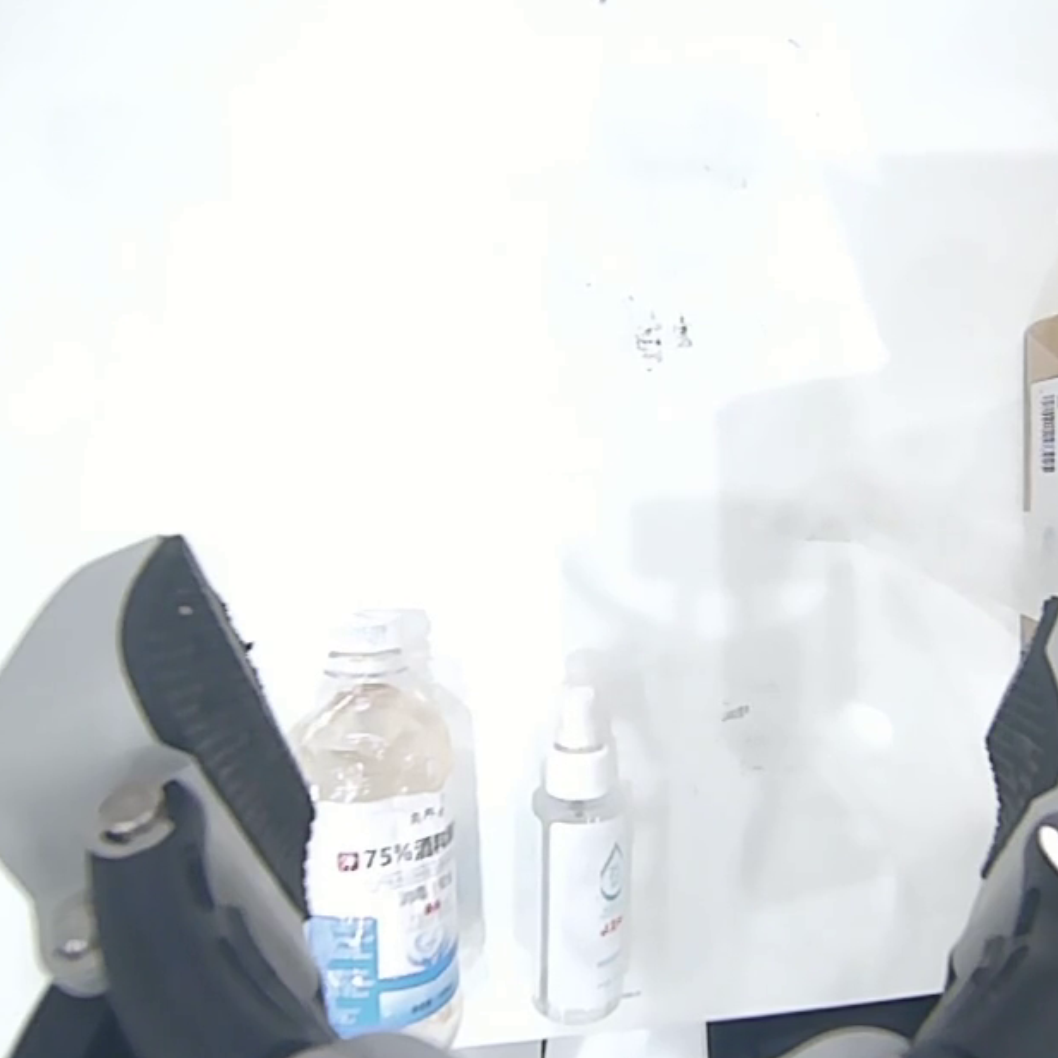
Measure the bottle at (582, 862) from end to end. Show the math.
Physical span ≈ 14.2 cm
Endpoints: (581, 686), (583, 1022)
Span in the image = √((583 − 581)² + (1022 − 686)²) = 336 px
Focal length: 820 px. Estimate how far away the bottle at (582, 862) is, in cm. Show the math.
Depth = focal length × physical span ÷ span in the image = 820 × 14.2 ÷ 336 = 34.7 cm
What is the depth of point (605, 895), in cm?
33.8
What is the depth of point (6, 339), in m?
0.326
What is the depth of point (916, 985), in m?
0.389
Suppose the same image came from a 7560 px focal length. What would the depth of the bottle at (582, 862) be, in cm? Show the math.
Depth = focal length × physical span ÷ span in the image = 7560 × 14.2 ÷ 336 = 319.5 cm
